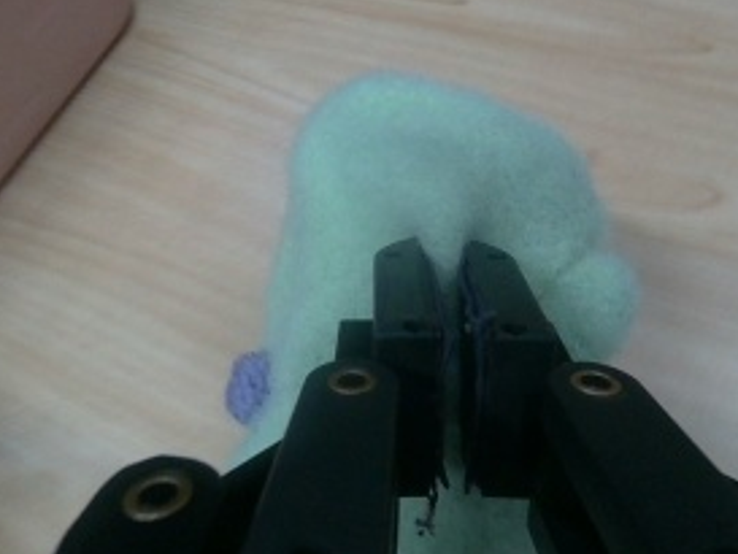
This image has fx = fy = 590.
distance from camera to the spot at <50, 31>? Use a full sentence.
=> From the lens, the spot at <50, 31> is about 24.2 cm away.
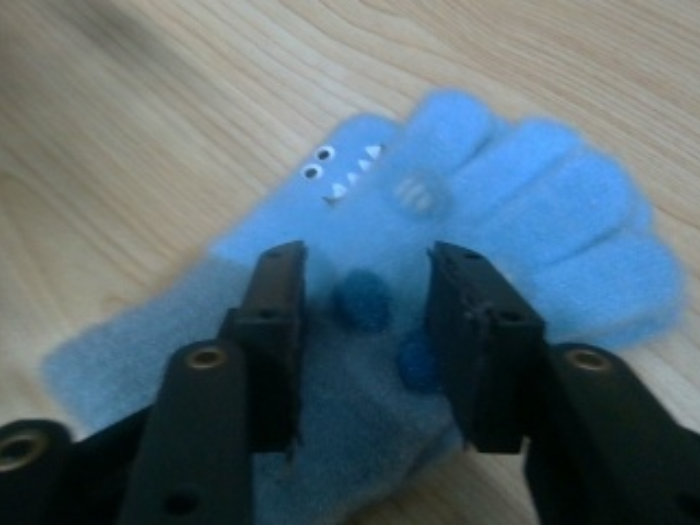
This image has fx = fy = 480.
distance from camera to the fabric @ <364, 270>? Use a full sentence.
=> From the lens, the fabric @ <364, 270> is about 10.1 cm away.
